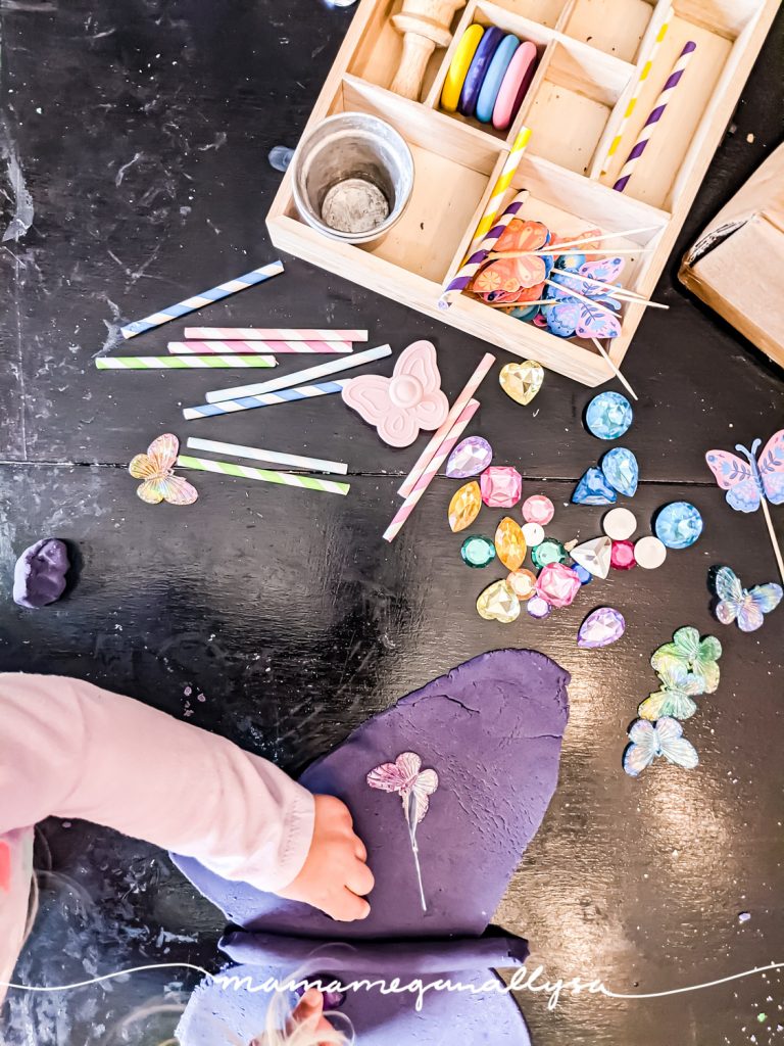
[request] How broad is the green striped straw at (179, 363)? [millimeters] Leave out the unit.
[reply] 7
[request] What's the blue striped straw at (263, 398)'s width? [millimeters] Leave out the unit.
[reply] 6
[request] What's the z-distance of the paper straw at (299, 375) from the camera? [millimeters] Leave out the unit.
[reply] 511
[request] Give me a length estimate for the paper straw at (299, 375). [millimeters] Leave out the unit.
[reply] 102
[request] What is the length of the green striped straw at (179, 363) at its widest or tallest, whichever is longer? [millimeters] Leave out the unit.
[reply] 97
